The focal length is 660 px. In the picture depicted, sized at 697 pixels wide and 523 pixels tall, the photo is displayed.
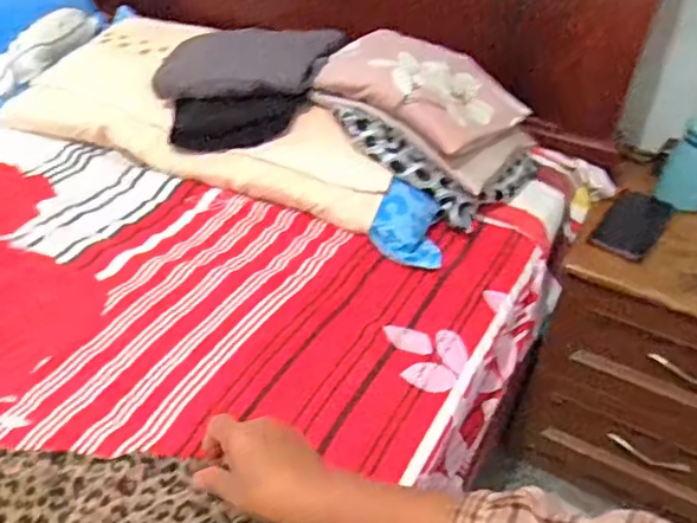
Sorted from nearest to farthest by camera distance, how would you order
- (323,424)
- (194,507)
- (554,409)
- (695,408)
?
(194,507)
(323,424)
(695,408)
(554,409)

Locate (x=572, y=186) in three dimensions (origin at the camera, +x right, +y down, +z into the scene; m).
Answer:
(0.330, -0.111, 0.989)

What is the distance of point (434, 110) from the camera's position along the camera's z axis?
2.626 feet

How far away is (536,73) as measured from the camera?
1.061 meters

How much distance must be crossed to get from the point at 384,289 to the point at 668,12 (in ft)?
2.262

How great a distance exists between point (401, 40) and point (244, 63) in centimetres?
22.6

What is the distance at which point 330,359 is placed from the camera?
692 millimetres

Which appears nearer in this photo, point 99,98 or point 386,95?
point 386,95

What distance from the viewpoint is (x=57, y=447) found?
1.907 feet

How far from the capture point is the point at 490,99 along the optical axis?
884 millimetres

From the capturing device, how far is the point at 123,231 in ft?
2.777

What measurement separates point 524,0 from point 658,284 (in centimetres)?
47.2

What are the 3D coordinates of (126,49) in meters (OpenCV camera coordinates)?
(-0.375, -0.358, 1.096)

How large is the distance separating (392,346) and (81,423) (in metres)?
0.321

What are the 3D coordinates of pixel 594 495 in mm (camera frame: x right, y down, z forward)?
(395, 376, 1081)

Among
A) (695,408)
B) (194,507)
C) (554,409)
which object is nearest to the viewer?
(194,507)

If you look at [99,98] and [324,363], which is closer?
[324,363]

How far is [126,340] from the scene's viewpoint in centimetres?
69.0

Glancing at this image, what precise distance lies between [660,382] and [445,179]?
43.2 centimetres

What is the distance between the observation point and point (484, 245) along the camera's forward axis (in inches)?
32.94

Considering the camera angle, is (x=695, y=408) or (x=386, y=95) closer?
(x=386, y=95)

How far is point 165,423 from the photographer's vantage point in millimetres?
610

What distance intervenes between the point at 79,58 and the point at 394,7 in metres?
0.562
